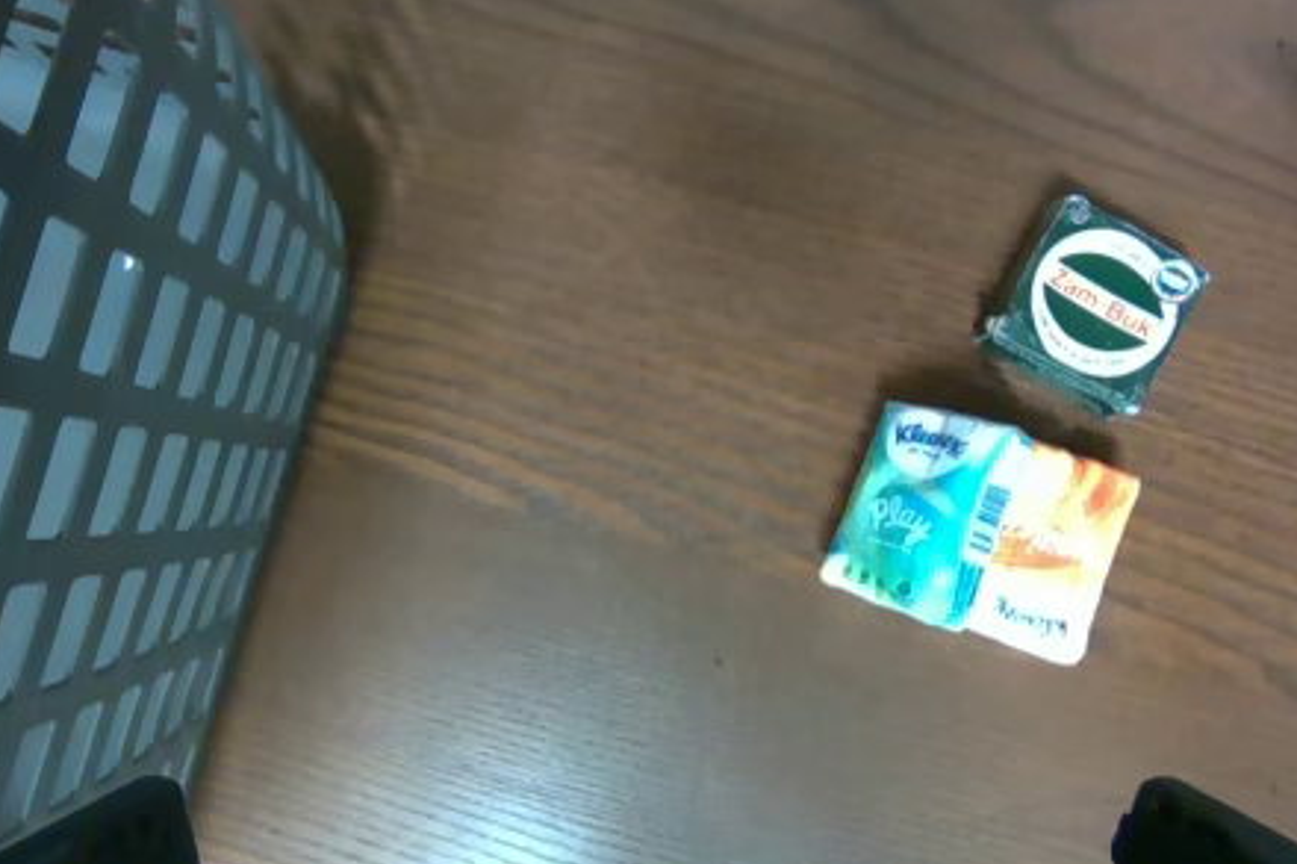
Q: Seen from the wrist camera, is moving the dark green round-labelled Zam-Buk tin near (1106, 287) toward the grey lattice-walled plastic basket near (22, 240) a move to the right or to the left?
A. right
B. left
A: B. left
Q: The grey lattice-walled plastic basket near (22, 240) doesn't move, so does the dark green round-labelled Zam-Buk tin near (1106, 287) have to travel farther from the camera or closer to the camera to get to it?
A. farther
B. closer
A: B. closer
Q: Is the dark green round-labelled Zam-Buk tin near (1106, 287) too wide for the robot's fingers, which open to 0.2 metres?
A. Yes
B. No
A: B. No
